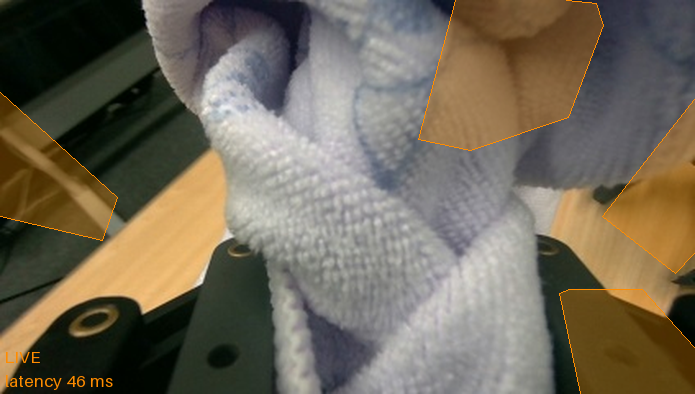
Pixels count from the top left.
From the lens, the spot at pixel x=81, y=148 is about 1.70 meters away.
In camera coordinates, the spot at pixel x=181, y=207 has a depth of 0.40 meters.
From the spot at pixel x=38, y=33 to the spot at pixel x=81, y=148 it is 0.65 meters.
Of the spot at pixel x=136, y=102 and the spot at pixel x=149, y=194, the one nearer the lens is the spot at pixel x=149, y=194.
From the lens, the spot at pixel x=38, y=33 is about 1.19 meters away.
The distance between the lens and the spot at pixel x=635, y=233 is 0.28 meters.
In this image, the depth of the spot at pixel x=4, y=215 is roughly 1.46 meters.
